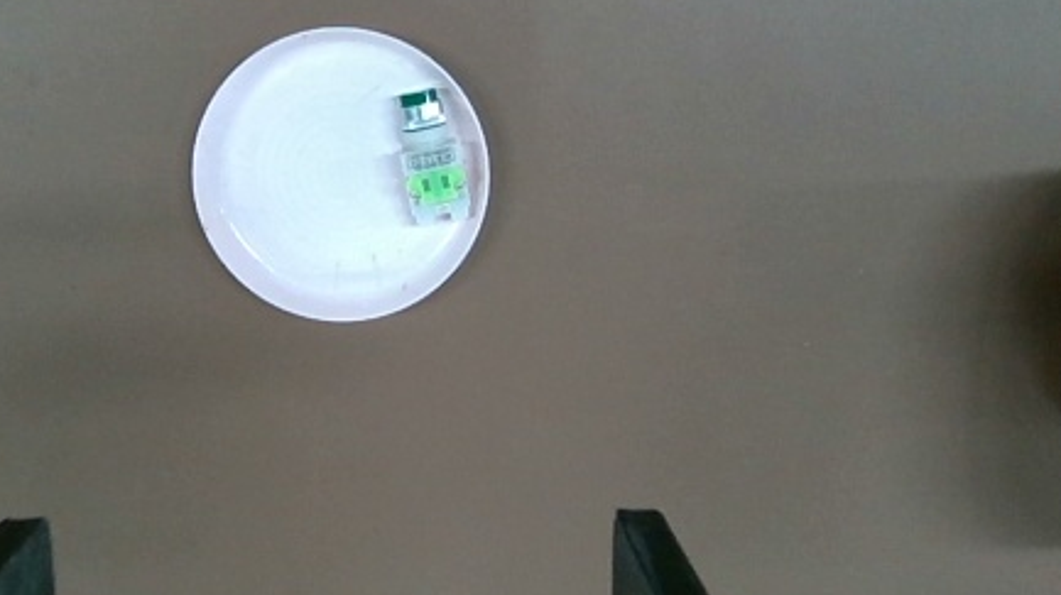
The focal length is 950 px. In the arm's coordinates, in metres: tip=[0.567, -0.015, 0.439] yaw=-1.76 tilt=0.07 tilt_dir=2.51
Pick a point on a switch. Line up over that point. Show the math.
Switch: pixel (434, 165)
Where the gripper would land: (404, 171)
Gap right in the image ≈ 0.020 m
Gap up in the image ≈ 0.004 m
Image right, in the arm's axes = (cos(yaw), sin(yaw)) = (cos(-1.76), sin(-1.76)) = (-0.188, -0.982)
Image up, in the arm's axes = (-sin(yaw), cos(yaw)) = (0.982, -0.188)
Move = gap right × image right + gap up × image up = 0.020 × (-0.188, -0.982) + 0.004 × (0.982, -0.188) = (0.000, -0.020) m
Goal = tip + move = (0.567, -0.015) + (0.000, -0.020) = (0.567, -0.035) m
Distance to move = √(0.000² + (-0.020)²) = 0.02000 m
Lined up before moving (within 0.02 m)? 0.02000 ≥ 0.02, so no
